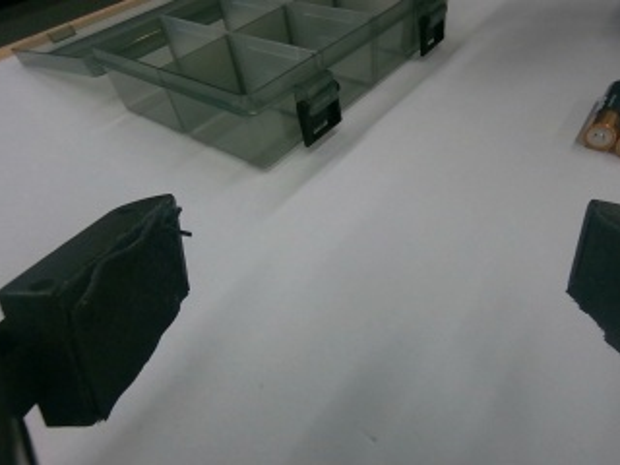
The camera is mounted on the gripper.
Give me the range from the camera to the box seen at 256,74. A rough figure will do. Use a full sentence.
In this image, the depth of the box seen at 256,74 is roughly 24 cm.
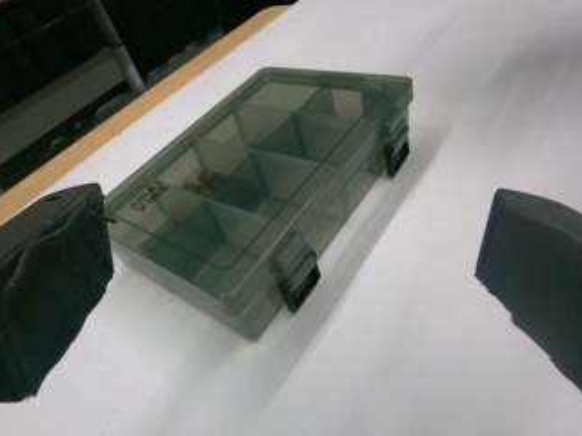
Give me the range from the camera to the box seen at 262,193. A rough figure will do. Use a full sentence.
In this image, the depth of the box seen at 262,193 is roughly 28 cm.
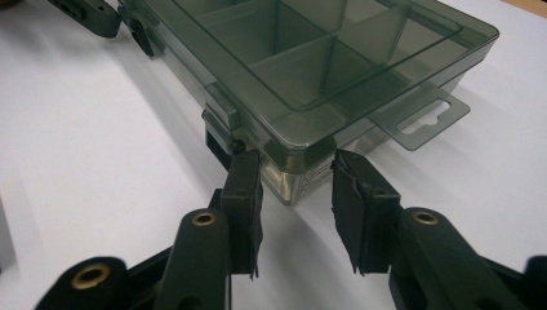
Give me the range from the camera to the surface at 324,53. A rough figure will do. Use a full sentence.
In this image, the depth of the surface at 324,53 is roughly 12 cm.
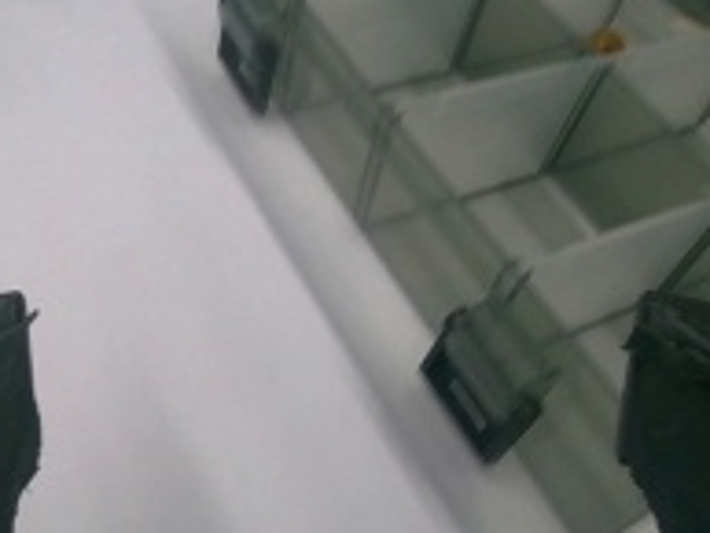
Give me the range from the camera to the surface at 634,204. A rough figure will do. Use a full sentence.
In this image, the depth of the surface at 634,204 is roughly 22 cm.
